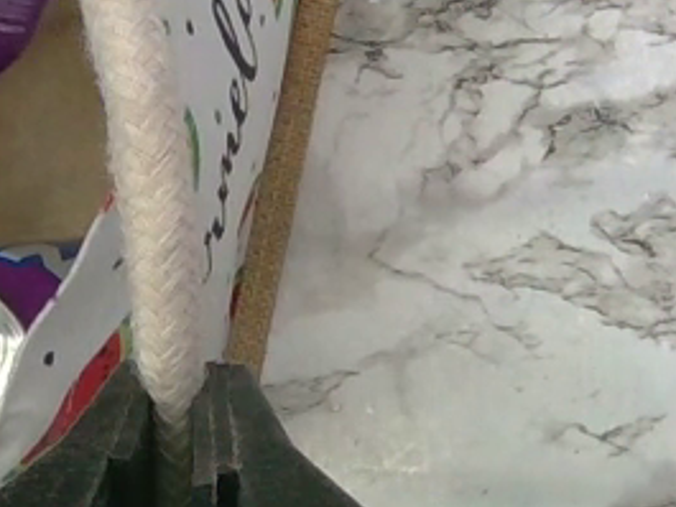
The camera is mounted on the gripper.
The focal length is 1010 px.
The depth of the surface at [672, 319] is 316mm.
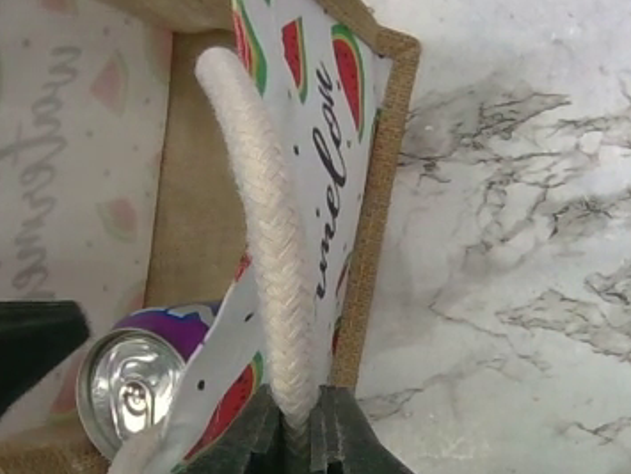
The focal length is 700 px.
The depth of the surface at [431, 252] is 332mm.
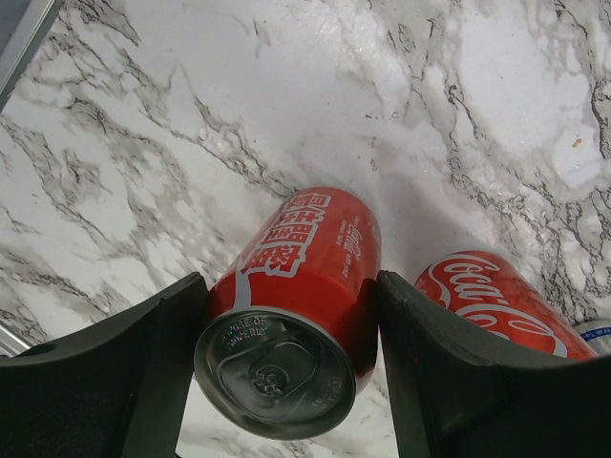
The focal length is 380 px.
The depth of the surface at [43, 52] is 205mm.
